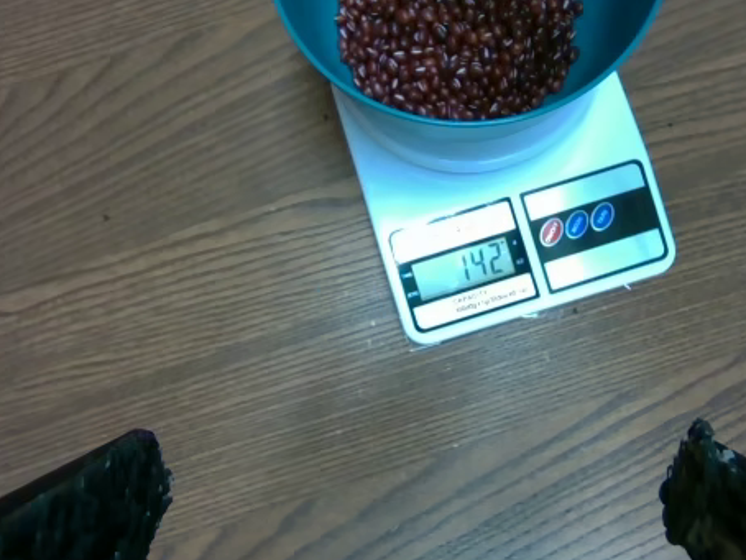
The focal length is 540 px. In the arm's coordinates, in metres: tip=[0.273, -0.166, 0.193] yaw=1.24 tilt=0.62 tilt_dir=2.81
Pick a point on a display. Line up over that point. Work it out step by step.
Display: at (475, 265)
Going straight down, the gripper lands at: (425, 393)
Offset right in the picture: about 0.026 m
Offset up in the picture: about 0.068 m
Picture right, in the arm's axes = (cos(yaw), sin(yaw)) = (cos(1.24), sin(1.24)) = (0.325, 0.946)
Picture up, in the arm's axes = (-sin(yaw), cos(yaw)) = (-0.946, 0.325)
Move = offset right * picture right + offset up * picture up = 0.026 * (0.325, 0.946) + 0.068 * (-0.946, 0.325) = (-0.056, 0.047) m
Target = tip + move = (0.273, -0.166) + (-0.056, 0.047) = (0.217, -0.119) m
Length of the move = sqrt((-0.056)^2 + 0.047^2) = 0.073 m
Lined up before moving (within 0.02 m)? 0.073 >= 0.02, so no
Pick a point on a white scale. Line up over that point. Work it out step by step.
White scale: at (518, 217)
Going straight down, the gripper lands at: (425, 393)
Offset right in the picture: about 0.048 m
Offset up in the picture: about 0.094 m
Picture right, in the arm's axes = (cos(yaw), sin(yaw)) = (cos(1.24), sin(1.24)) = (0.325, 0.946)
Picture up, in the arm's axes = (-sin(yaw), cos(yaw)) = (-0.946, 0.325)
Move = offset right * picture right + offset up * picture up = 0.048 * (0.325, 0.946) + 0.094 * (-0.946, 0.325) = (-0.073, 0.076) m
Target = tip + move = (0.273, -0.166) + (-0.073, 0.076) = (0.200, -0.090) m
Length of the move = sqrt((-0.073)^2 + 0.076^2) = 0.105 m
Lined up before moving (within 0.02 m)? 0.105 >= 0.02, so no
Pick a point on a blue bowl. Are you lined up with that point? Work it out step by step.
Blue bowl: at (635, 0)
Going straight down, the gripper lands at: (425, 393)
Offset right in the picture: about 0.090 m
Offset up in the picture: about 0.174 m
Picture right, in the arm's axes = (cos(yaw), sin(yaw)) = (cos(1.24), sin(1.24)) = (0.325, 0.946)
Picture up, in the arm's axes = (-sin(yaw), cos(yaw)) = (-0.946, 0.325)
Move = offset right * picture right + offset up * picture up = 0.090 * (0.325, 0.946) + 0.174 * (-0.946, 0.325) = (-0.135, 0.142) m
Target = tip + move = (0.273, -0.166) + (-0.135, 0.142) = (0.138, -0.024) m
Length of the move = sqrt((-0.135)^2 + 0.142^2) = 0.196 m
Lined up (within 0.02 m)? 0.196 >= 0.02, so no
